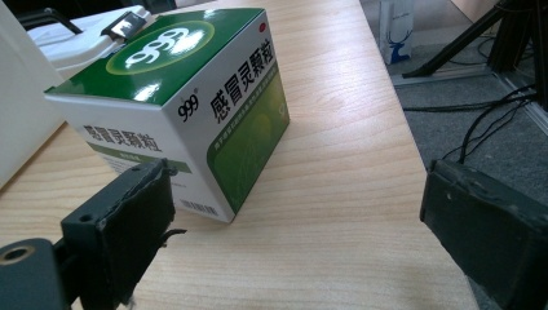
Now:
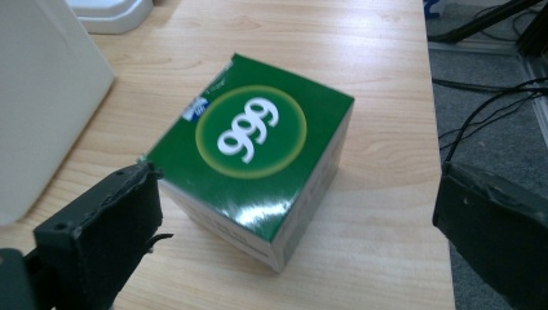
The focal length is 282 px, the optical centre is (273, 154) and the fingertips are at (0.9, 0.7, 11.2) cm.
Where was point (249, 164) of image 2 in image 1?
[152, 63]
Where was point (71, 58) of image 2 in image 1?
[27, 76]
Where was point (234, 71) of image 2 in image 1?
[157, 23]
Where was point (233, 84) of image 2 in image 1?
[153, 29]
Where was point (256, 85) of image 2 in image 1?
[173, 24]
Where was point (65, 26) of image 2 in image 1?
[20, 46]
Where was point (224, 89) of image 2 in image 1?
[144, 33]
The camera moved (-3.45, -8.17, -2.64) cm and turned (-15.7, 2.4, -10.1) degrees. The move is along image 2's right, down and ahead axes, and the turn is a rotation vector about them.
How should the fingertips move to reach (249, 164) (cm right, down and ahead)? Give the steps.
Same point in image 1: (152, 63)
Lens distortion: small
With the camera's turn undone = (152, 63) rotated by (15.7, -2.4, 10.1) degrees = (146, -62)
Shift in y = -62 - 164 = -226 px
Pixels from centre = -62 - 154 = -216 px
Depth = (focal length * move down - pixels from centre * move ahead) / shift = (282 * (-8.17) - (-216) * (-2.64)) / (-226) = (-2303.94 - 570.24) / (-226) = -2874.18 / (-226) = 12.7 cm
Right of the camera = (x - centre x) * depth / focal length = (249 - 273) * 12.7 / 282 = -1.1 cm
Down from the camera = (y - centre y) * depth / focal length = (164 - 154) * 12.7 / 282 = 0.5 cm
From the fingertips = (right, down, depth) - fingertips = (-1.1, 0.5, 12.7) - (0.9, 0.7, 11.2) = (-2.0, -0.2, 1.5) cm
Between the fingers? maybe
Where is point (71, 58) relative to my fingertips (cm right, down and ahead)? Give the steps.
Same point in image 1: (27, 76)
Lens distortion: small
With the camera's turn undone = (27, 76) rotated by (15.7, -2.4, 10.1) degrees = (-7, -77)
Shift in y = -77 - 58 = -135 px
Pixels from centre = -77 - 154 = -231 px
Depth = (focal length * move down - pixels from centre * move ahead) / shift = (282 * (-8.17) - (-231) * (-2.64)) / (-135) = (-2303.94 - 609.84) / (-135) = -2913.78 / (-135) = 21.6 cm
Right of the camera = (x - centre x) * depth / focal length = (71 - 273) * 21.6 / 282 = -15.5 cm
Down from the camera = (y - centre y) * depth / focal length = (58 - 154) * 21.6 / 282 = -7.4 cm
From the fingertips = (right, down, depth) - fingertips = (-15.5, -7.4, 21.6) - (0.9, 0.7, 11.2) = (-16.4, -8.1, 10.4) cm
Between the fingers? no
